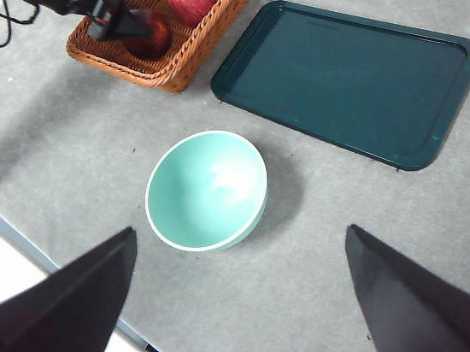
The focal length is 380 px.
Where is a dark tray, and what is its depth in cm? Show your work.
Pixel: (350, 78)
Edge pixels: (243, 33), (458, 113)
Size in the image = √((458 − 243)² + (113 − 33)²) = 229 px
Physical size ≈ 27.0 cm
Depth = focal length × physical size / size in the image = 380 × 27.0 / 229 = 44.8 cm
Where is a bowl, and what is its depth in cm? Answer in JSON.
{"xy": [206, 190], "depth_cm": 41.7}
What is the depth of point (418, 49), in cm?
42.0
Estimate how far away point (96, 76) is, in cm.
56.0
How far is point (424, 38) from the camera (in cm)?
42.4
